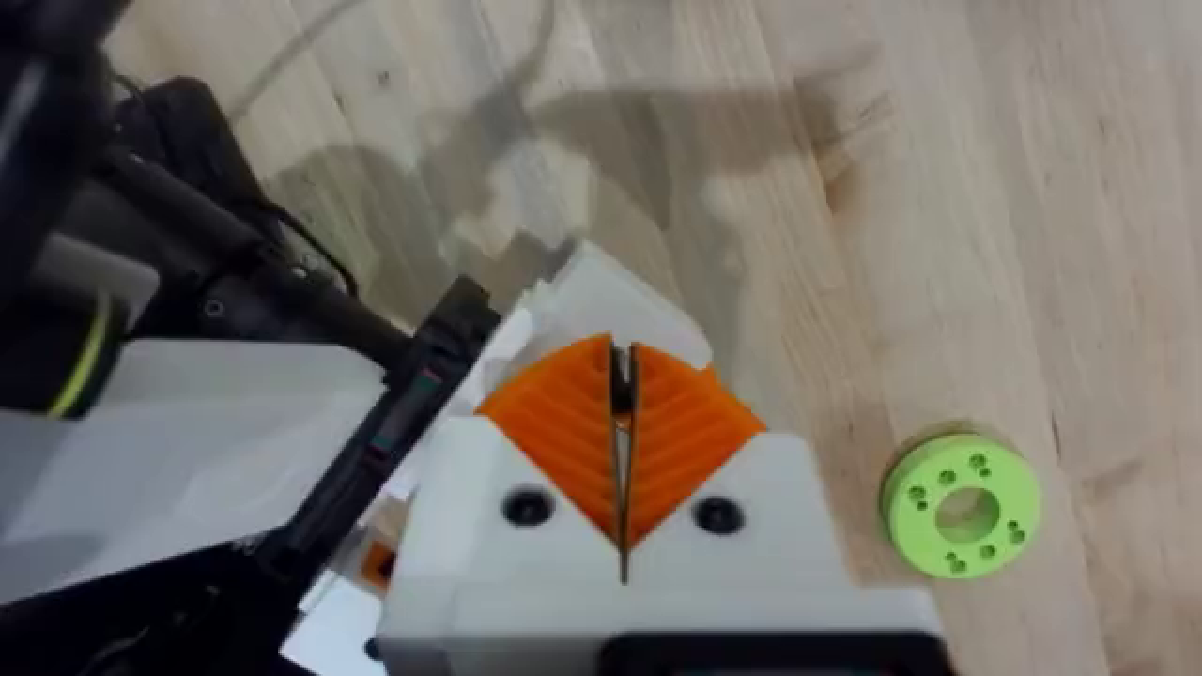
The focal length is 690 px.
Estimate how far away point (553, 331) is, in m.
0.198
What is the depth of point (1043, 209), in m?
0.376
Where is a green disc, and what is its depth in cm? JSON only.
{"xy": [962, 487], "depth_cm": 41.7}
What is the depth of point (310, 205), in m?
0.376
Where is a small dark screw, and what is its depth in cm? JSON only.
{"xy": [720, 519], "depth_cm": 12.9}
